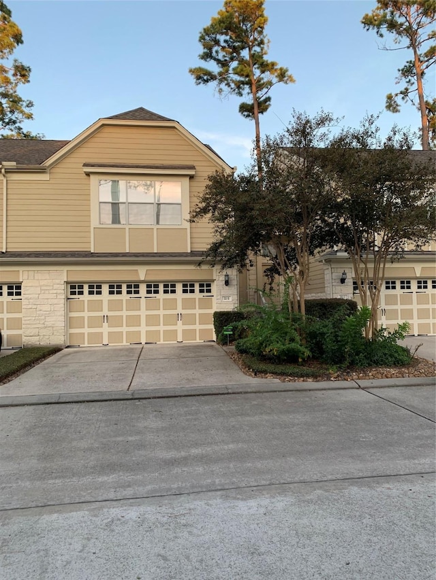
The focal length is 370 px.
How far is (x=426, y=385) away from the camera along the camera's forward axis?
6746mm

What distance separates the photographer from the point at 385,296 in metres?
12.7

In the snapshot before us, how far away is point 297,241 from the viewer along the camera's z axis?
28.0 feet

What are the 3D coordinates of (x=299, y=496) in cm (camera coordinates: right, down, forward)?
(67, 170, 306)

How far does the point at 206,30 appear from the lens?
1638cm

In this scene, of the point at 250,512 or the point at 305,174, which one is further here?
the point at 305,174

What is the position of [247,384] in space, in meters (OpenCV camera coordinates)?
(0.53, 1.70, 6.67)

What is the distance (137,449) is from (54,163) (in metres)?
10.7

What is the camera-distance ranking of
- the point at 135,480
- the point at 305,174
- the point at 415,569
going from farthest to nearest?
1. the point at 305,174
2. the point at 135,480
3. the point at 415,569

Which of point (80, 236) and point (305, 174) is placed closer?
point (305, 174)

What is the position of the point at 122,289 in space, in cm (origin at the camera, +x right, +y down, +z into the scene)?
(-306, -2, 1184)

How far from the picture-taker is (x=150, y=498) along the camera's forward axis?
307cm

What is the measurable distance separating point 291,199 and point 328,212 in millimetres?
1124

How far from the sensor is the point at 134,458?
3.86 metres

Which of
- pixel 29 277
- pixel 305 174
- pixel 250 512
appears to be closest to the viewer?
pixel 250 512

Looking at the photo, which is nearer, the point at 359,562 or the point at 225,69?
the point at 359,562

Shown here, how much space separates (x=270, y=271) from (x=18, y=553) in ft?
29.5

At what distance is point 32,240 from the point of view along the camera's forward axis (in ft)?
38.7

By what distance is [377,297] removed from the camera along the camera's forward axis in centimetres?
835

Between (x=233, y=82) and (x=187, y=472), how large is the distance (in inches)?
702

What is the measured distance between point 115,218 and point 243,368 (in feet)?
22.9

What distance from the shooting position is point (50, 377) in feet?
24.4

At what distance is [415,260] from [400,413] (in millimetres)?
8981
